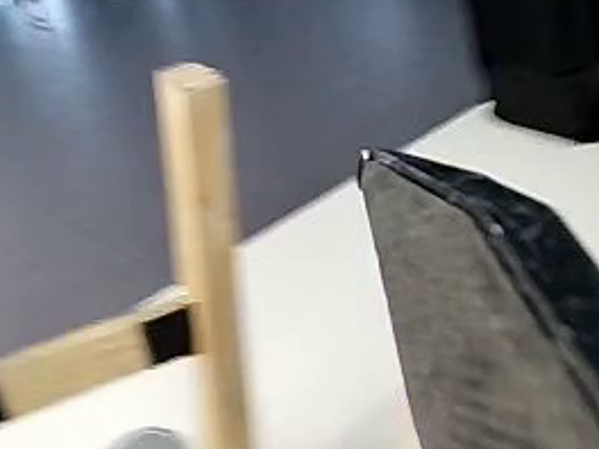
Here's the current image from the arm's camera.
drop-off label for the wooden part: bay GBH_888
> Depth of pixel x=591, y=121 from the viewer? Give it in mm. A rough figure will do.
approx. 688 mm
> Find the real distance, not the image one, between the crossbar seen at x=60, y=359 and pixel x=493, y=189. Give it in mm. A rough figure will do.
approx. 256 mm
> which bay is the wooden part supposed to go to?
bay GBH_888
> Can you tell if pixel x=493, y=291 is more than 90 mm away from the camera? Answer yes or no.
no
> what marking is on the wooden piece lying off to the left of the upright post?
a black band
> is the crossbar seen at x=60, y=359 closer than 700 mm to the camera
Answer yes or no.
yes
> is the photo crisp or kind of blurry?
kind of blurry
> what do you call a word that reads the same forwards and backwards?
a palindrome
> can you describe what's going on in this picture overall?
a pale wooden post stands up over a white surface, with another wooden piece joining it from the left. a grey, textured wedge shape with a glossy black edge reaches in from the lower right. behind the white surface there's a dark grey floor, and something black sits in the top right corner.
